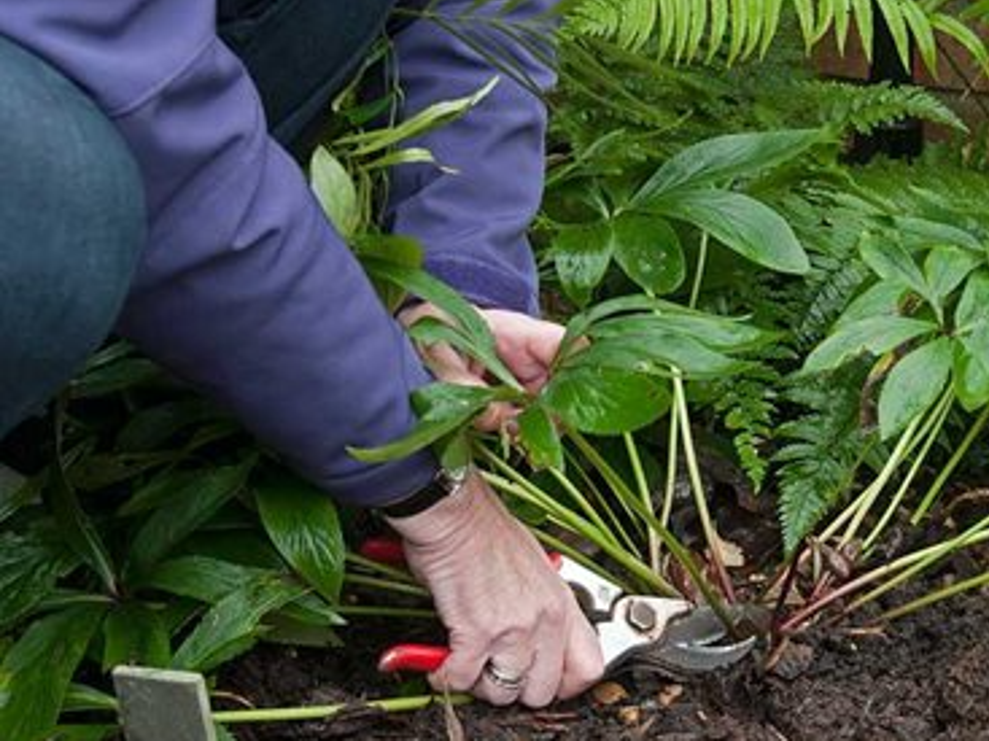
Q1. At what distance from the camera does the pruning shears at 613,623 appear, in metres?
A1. Maybe 1.501 metres.

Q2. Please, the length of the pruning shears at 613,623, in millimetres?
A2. Probably 206 millimetres.

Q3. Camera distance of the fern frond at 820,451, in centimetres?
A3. Close to 157.2 centimetres.

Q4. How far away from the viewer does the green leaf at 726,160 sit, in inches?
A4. I'd say 62.5 inches.

